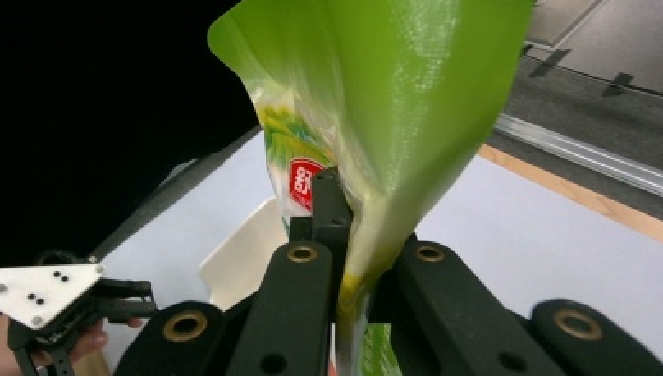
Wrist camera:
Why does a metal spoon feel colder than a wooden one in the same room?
Metal conducts heat away from your hand faster than wood does.
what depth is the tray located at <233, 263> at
Depth: 0.38 m.
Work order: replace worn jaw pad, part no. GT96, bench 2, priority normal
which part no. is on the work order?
GT96
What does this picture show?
A close-up of a black gripper pinching a green plastic package over a white surface.
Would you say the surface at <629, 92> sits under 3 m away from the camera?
yep
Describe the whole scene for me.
A black gripper is holding a shiny green and white plastic package with a red label, above a white work surface. A white object sits on the surface behind the package, and at the lower left a hand is next to another black and white mechanism. The background is very dark on the left, with grey flooring and a metal strip at the upper right.
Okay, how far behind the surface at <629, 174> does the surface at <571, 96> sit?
Approximately 0.26 m.
